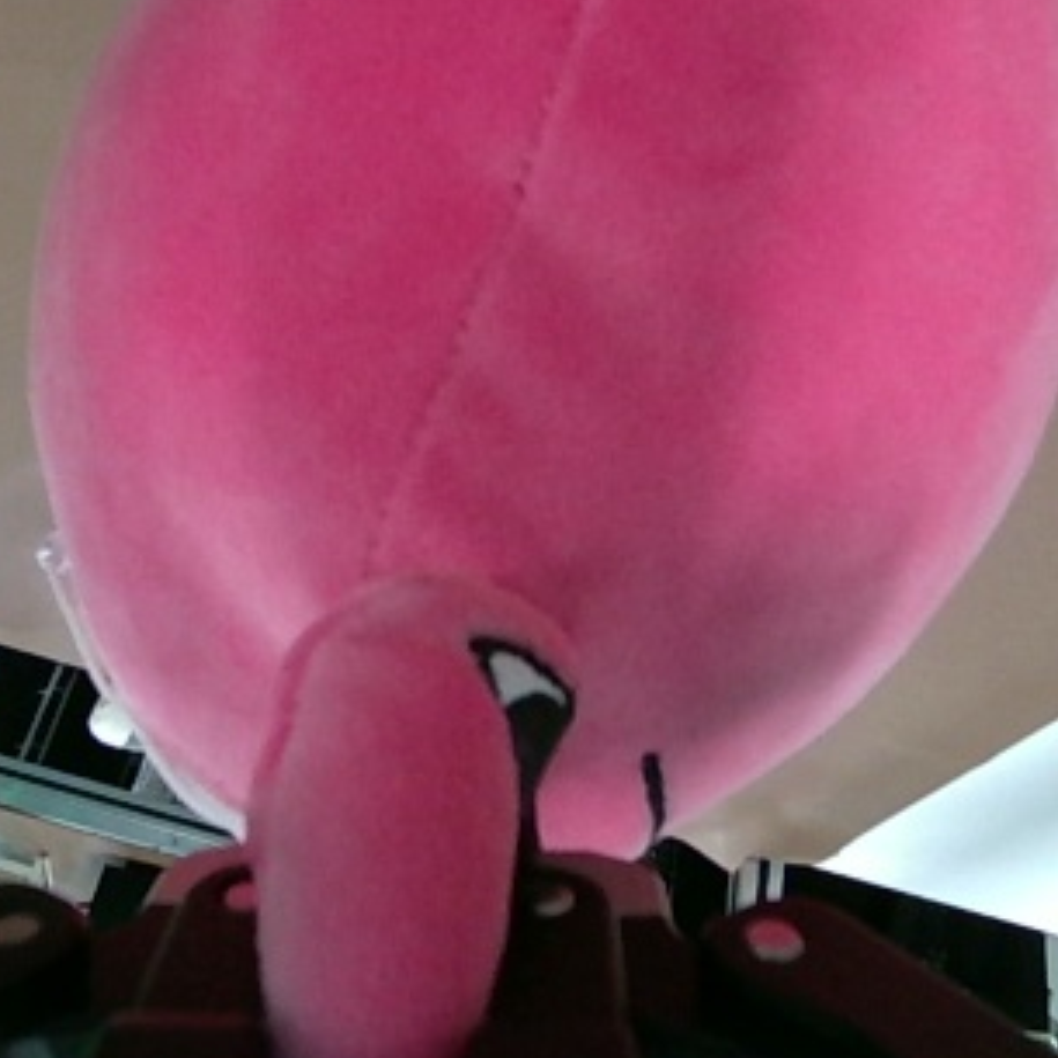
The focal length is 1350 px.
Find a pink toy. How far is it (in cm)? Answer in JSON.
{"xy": [563, 237], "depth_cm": 14.8}
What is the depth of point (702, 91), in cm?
15.5
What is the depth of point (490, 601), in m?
0.13
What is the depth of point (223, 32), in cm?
16.3
